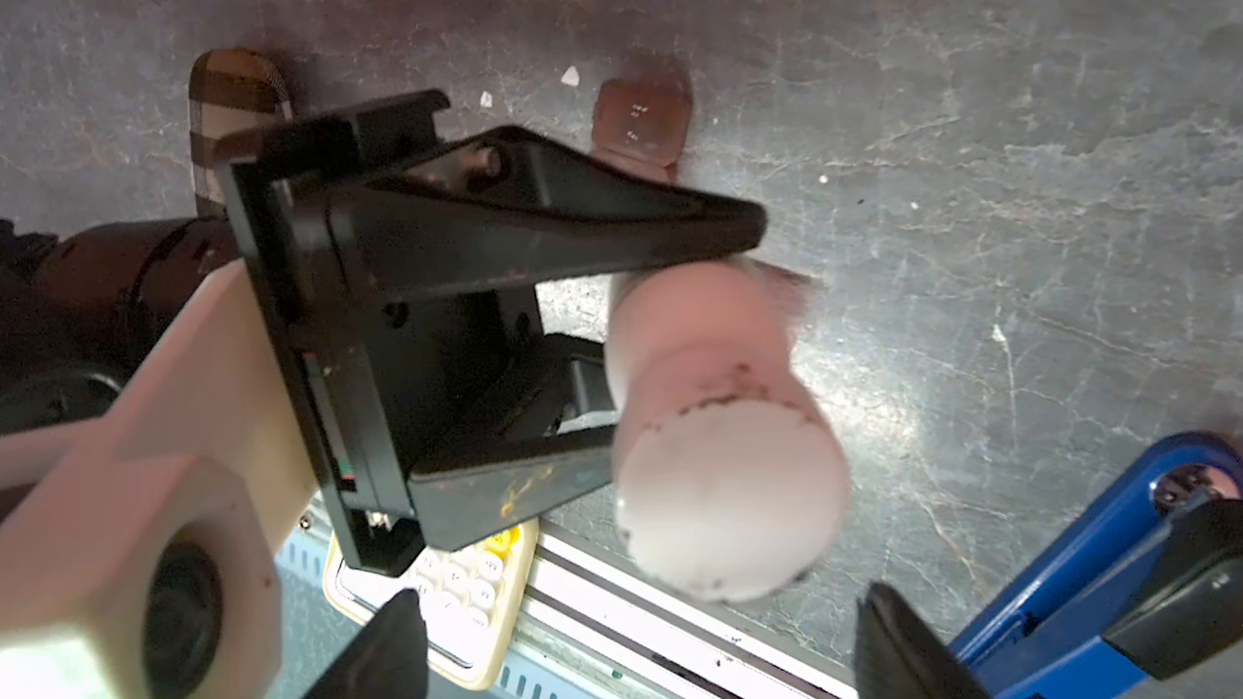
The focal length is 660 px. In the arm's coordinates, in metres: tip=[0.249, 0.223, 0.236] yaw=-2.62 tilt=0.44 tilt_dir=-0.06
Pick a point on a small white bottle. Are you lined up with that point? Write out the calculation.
Small white bottle: at (720, 439)
Going straight down, the gripper lands at: (809, 262)
Error right in the picture ≈ 0.013 m, after correcting for the viewing angle (in raw pixels, the point is left of the landing spot)
Error up in the picture ≈ 0.031 m, after correcting for the viewing angle (in raw pixels, the point is below the landing spot)
Picture right, in the arm's axes = (cos(yaw), sin(yaw)) = (cos(-2.62), sin(-2.62)) = (-0.867, -0.498)
Picture up, in the arm's axes = (-sin(yaw), cos(yaw)) = (0.498, -0.867)
Move = error right × picture right + error up × picture up = 0.013 × (-0.867, -0.498) + 0.031 × (0.498, -0.867) = (0.004, -0.033) m
Target = tip + move = (0.249, 0.223) + (0.004, -0.033) = (0.253, 0.190) m
Distance to move = √(0.004² + (-0.033)²) = 0.033 m
Lined up (within 0.02 m)? 0.033 ≥ 0.02, so no
